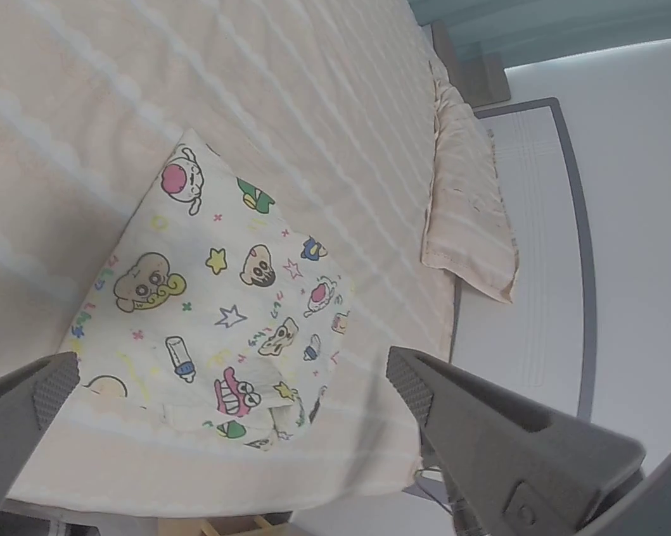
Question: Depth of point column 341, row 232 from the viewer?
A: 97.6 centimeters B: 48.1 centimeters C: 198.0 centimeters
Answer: B

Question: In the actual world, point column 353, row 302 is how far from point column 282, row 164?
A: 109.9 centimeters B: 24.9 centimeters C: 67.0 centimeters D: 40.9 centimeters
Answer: B

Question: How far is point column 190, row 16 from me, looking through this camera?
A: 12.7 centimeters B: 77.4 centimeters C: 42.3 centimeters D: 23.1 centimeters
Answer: D

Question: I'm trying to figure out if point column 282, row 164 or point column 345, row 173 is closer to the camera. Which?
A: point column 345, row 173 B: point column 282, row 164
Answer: B

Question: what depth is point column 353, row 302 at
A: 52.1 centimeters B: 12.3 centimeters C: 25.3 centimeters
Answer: A

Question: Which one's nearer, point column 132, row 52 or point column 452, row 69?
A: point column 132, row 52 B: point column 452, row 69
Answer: A

